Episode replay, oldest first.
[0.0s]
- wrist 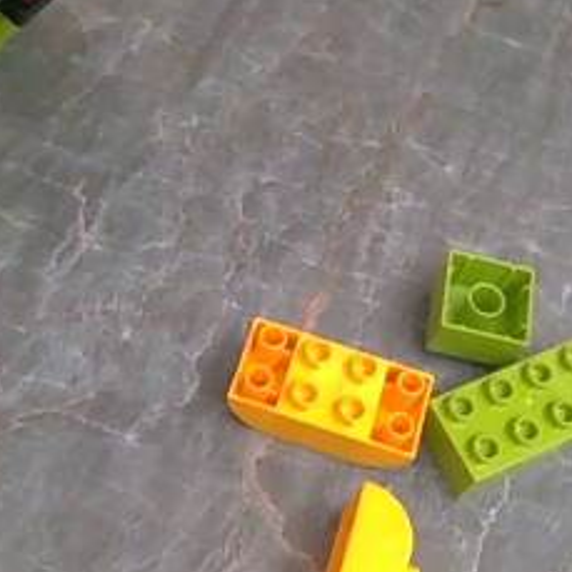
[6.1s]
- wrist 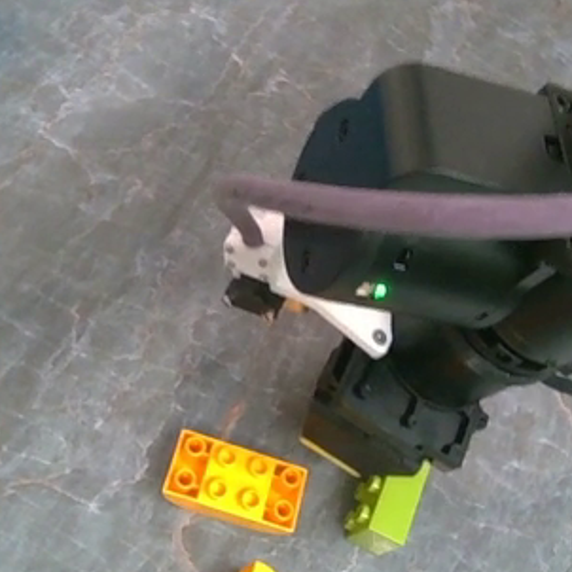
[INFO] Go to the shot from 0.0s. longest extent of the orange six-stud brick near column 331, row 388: 6.4 cm
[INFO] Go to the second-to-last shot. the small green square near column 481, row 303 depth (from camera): 35.0 cm
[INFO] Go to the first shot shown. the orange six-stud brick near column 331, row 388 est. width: 3.6 cm
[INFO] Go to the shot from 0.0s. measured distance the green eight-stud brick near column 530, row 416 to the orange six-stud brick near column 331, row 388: 6.9 cm
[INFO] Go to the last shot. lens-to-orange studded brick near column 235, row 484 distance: 34.8 cm
